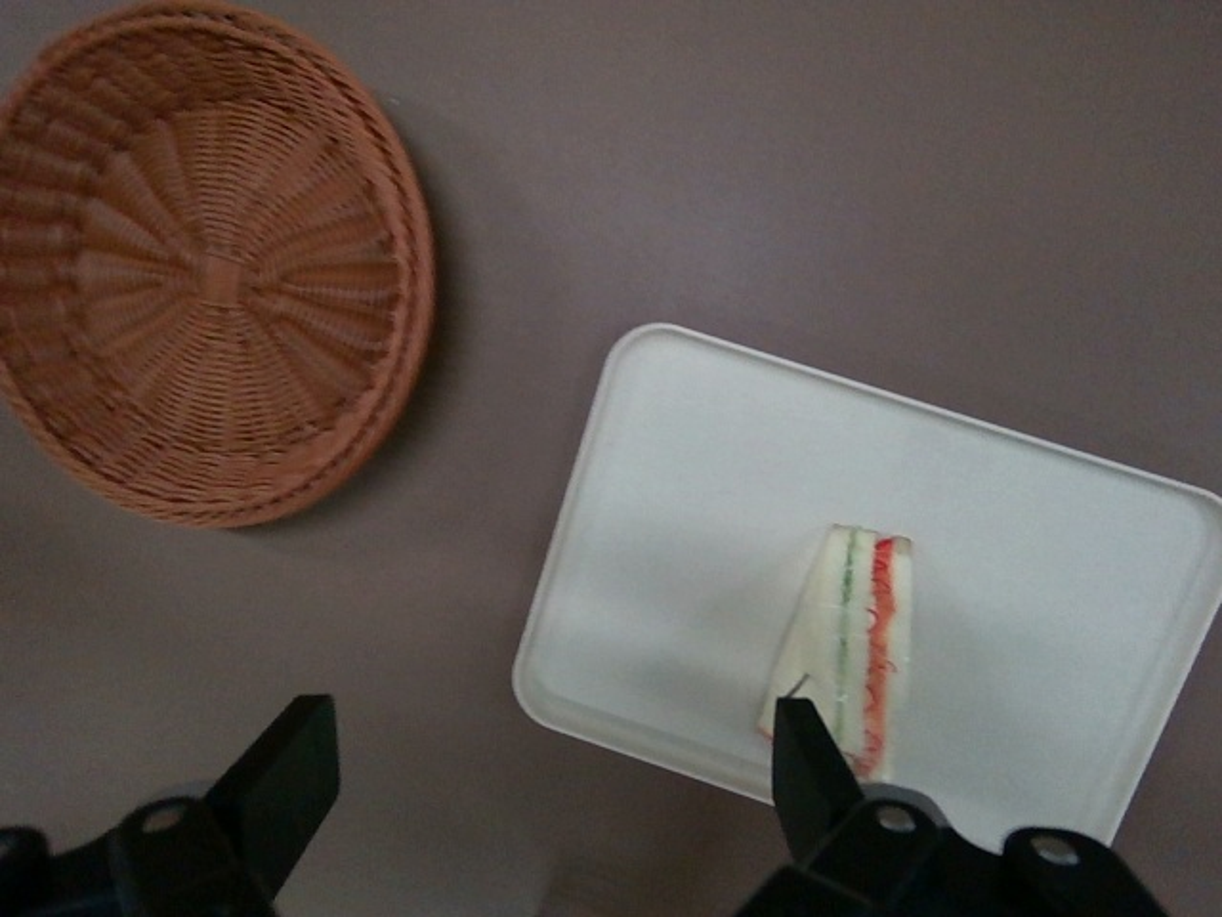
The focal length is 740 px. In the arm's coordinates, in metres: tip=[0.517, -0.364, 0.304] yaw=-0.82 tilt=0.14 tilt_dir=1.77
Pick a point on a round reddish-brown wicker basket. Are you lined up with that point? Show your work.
Round reddish-brown wicker basket: pixel (218, 247)
Spot straight below the gripper: (652, 507)
Error right in the image ≈ -0.269 m
Error up in the image ≈ 0.165 m
Image right, in the arm's axes = (cos(yaw), sin(yaw)) = (cos(-0.82), sin(-0.82)) = (0.682, -0.731)
Image up, in the arm's axes = (-sin(yaw), cos(yaw)) = (0.731, 0.682)
Move = error right × image right + error up × image up = -0.269 × (0.682, -0.731) + 0.165 × (0.731, 0.682) = (-0.063, 0.309) m
Goal = tip + move = (0.517, -0.364) + (-0.063, 0.309) = (0.454, -0.055) m
Length of the move = √((-0.063)² + 0.309²) = 0.315 m
Lined up (within 0.02 m)? 0.315 ≥ 0.02, so no
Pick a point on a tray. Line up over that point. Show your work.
Tray: pixel (1066, 568)
Spot straight below the gripper: (652, 507)
Error right in the image ≈ 0.245 m
Error up in the image ≈ -0.035 m
Image right, in the arm's axes = (cos(yaw), sin(yaw)) = (cos(-0.82), sin(-0.82)) = (0.682, -0.731)
Image up, in the arm's axes = (-sin(yaw), cos(yaw)) = (0.731, 0.682)
Move = error right × image right + error up × image up = 0.245 × (0.682, -0.731) + (-0.035) × (0.731, 0.682) = (0.142, -0.203) m
Goal = tip + move = (0.517, -0.364) + (0.142, -0.203) = (0.659, -0.567) m
Length of the move = √(0.142² + (-0.203)²) = 0.248 m
Lined up already (within 0.02 m)? 0.248 ≥ 0.02, so no
